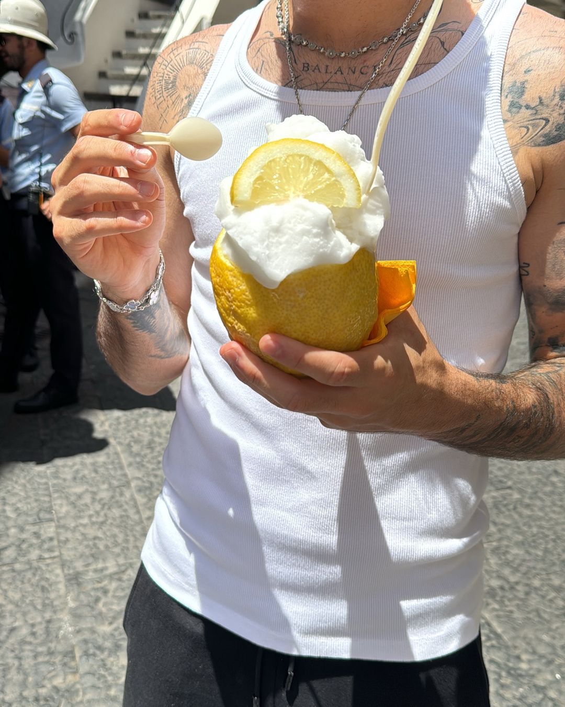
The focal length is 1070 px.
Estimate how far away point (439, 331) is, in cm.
89.9
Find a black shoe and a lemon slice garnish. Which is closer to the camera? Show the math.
Black shoe: at (45, 401), depth ≈ 264.0 cm
Lemon slice garnish: at (295, 176), depth ≈ 72.7 cm
Compare the depths: 72.7 < 264.0
Answer: lemon slice garnish
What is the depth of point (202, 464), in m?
0.975
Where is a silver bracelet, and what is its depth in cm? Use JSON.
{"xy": [144, 299], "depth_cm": 97.1}
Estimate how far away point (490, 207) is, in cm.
85.0
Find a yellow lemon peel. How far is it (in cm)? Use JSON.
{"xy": [298, 302], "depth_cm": 72.2}
